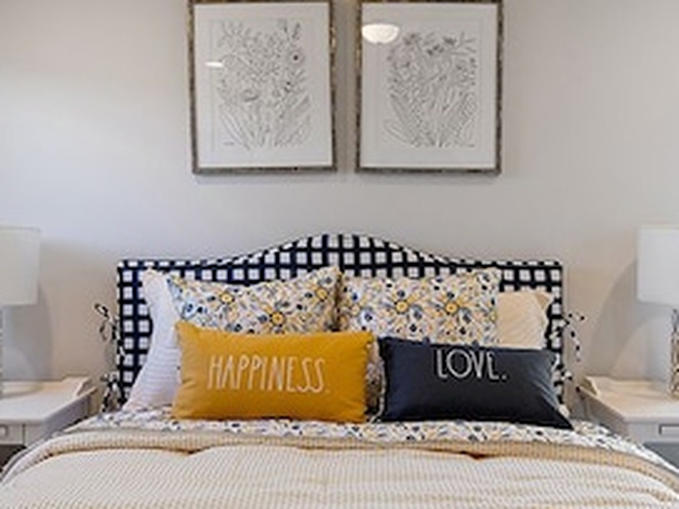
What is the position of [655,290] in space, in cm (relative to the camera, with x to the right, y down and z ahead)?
(104, 12, 284)

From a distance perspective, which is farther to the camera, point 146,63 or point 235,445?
point 146,63

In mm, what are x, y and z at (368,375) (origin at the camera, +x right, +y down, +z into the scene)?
(87, 366, 2585)

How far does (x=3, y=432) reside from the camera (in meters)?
2.59

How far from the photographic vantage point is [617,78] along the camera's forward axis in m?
3.18

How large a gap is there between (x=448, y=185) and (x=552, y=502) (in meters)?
1.66

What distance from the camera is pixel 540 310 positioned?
2.87 m

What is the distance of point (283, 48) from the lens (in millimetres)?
3142

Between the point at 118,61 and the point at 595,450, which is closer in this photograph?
the point at 595,450

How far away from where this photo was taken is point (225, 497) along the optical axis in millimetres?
1725

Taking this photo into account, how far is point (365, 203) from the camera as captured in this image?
3167 millimetres

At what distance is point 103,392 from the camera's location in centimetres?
313

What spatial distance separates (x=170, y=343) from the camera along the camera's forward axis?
273cm

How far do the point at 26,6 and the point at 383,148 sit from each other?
1.40m

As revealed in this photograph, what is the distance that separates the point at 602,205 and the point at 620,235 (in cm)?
13

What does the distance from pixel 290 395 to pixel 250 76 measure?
4.27 feet

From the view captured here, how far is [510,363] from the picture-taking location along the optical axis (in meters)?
2.46

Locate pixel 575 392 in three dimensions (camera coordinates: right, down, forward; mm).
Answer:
(856, 504, 3114)

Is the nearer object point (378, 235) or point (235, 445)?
point (235, 445)

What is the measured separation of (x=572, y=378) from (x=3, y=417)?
1.95 meters

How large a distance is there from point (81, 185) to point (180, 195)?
1.21 ft
